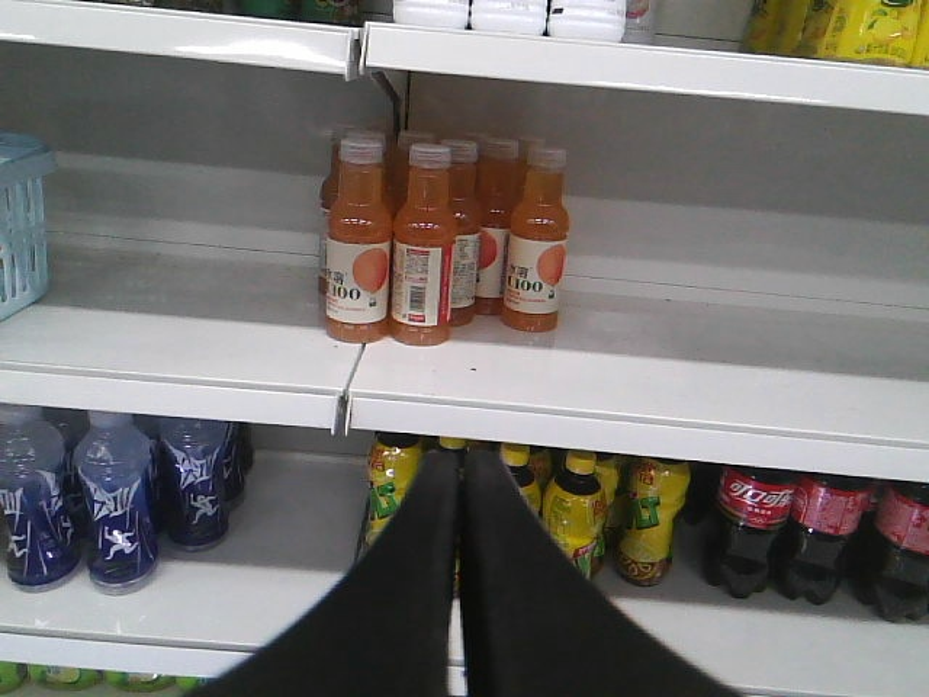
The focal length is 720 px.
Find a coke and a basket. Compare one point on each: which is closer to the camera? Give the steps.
Coke: pixel (756, 497), depth ~ 80.8 cm
Basket: pixel (26, 160), depth ~ 67.3 cm
Depths: 67.3 < 80.8
Closer: basket
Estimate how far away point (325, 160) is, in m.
0.900
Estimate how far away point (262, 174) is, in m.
0.907
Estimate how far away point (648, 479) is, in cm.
81.4
